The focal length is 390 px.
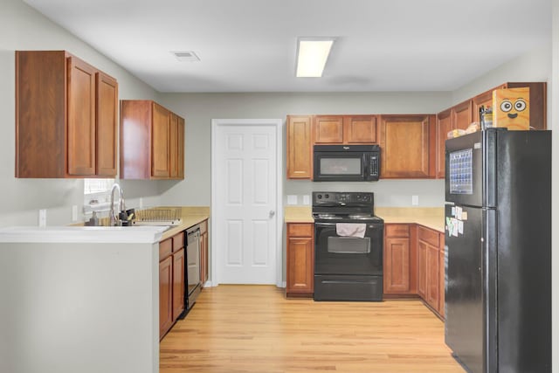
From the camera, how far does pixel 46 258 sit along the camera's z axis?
7.13ft

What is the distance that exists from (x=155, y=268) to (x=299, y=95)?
3269 mm

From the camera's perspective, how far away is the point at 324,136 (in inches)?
181

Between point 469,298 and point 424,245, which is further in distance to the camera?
point 424,245

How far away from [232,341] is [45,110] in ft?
7.18

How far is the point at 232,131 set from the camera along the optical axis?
4.99m

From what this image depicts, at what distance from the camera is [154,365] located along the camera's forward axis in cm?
220

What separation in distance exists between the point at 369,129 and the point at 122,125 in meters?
2.68

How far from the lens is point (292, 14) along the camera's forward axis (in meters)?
2.64

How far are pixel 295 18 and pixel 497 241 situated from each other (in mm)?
1945

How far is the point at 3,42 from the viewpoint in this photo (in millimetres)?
2312

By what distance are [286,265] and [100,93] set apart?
8.51 feet

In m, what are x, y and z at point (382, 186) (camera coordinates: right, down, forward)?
(1.27, 0.00, 4.89)

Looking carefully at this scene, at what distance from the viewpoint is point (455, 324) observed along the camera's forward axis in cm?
285

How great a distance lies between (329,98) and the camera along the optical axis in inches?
192

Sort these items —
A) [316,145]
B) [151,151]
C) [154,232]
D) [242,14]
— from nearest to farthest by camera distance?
[154,232] < [242,14] < [151,151] < [316,145]

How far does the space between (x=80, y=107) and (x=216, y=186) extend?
2.57 m

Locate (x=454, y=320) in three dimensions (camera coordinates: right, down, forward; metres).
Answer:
(1.27, 0.97, 2.87)

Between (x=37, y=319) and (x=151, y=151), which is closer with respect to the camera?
(x=37, y=319)

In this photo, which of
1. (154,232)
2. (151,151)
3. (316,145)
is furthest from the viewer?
(316,145)

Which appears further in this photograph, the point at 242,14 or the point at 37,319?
the point at 242,14

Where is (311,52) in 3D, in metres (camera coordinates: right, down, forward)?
(0.27, -1.13, 3.33)

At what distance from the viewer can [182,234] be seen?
3.71 m
